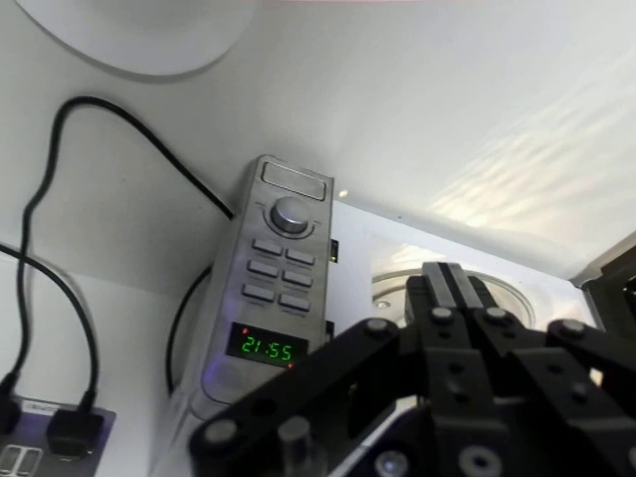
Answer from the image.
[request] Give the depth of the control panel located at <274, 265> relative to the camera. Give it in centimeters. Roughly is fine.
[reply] approx. 35 cm
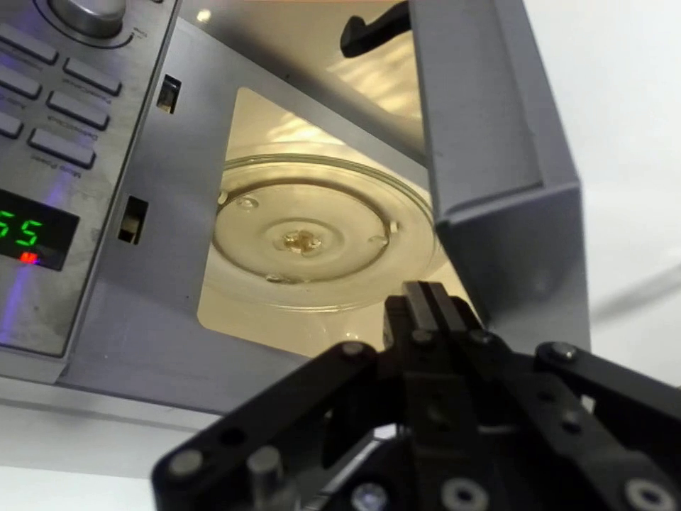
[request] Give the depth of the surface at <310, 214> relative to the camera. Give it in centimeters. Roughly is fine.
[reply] approx. 44 cm
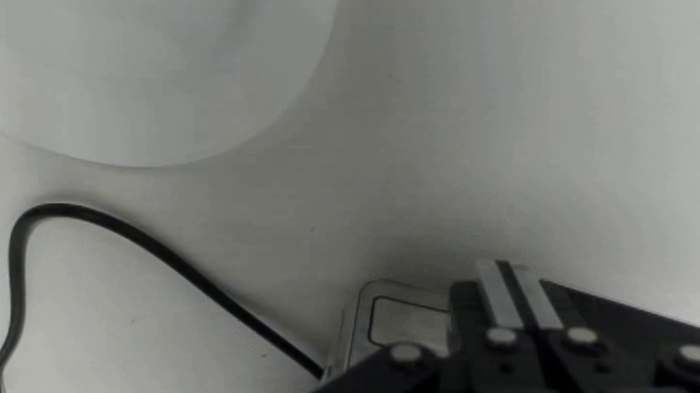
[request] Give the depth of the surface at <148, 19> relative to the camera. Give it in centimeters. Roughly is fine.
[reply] approx. 25 cm
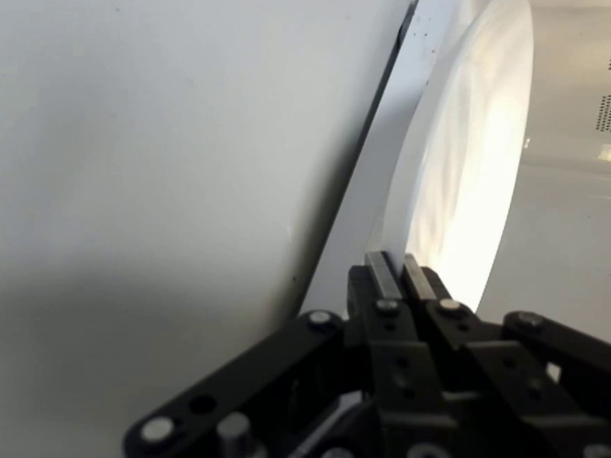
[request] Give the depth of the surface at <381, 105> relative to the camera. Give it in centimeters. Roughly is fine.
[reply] approx. 32 cm
